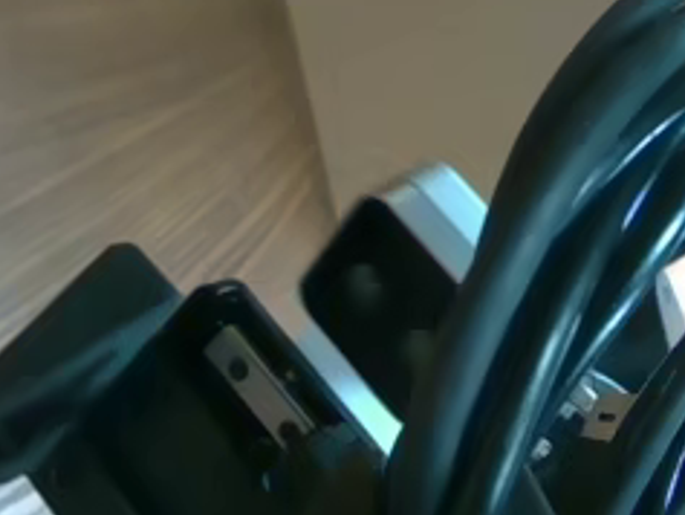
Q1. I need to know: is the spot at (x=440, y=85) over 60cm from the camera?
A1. yep

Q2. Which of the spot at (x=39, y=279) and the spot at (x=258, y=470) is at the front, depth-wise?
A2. the spot at (x=258, y=470)

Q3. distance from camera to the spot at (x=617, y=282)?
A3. 9.8cm

